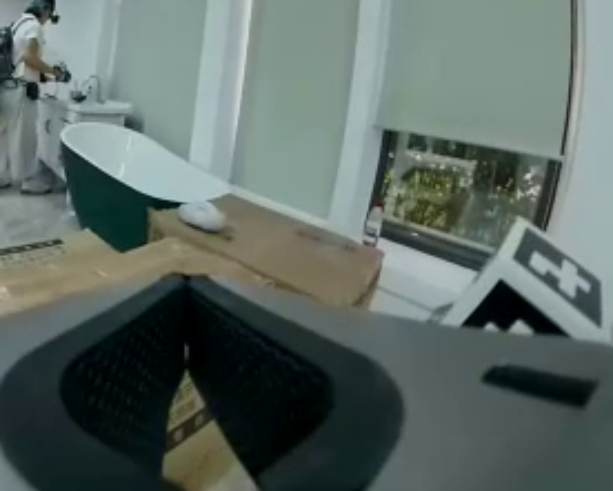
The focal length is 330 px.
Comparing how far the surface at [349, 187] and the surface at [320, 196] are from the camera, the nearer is the surface at [349, 187].
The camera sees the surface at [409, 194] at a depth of 1.74 m.
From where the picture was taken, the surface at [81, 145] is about 1.69 m away.
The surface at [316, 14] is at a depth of 1.48 m.
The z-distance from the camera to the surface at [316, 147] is 1.72 m.
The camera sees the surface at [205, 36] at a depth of 1.67 m.
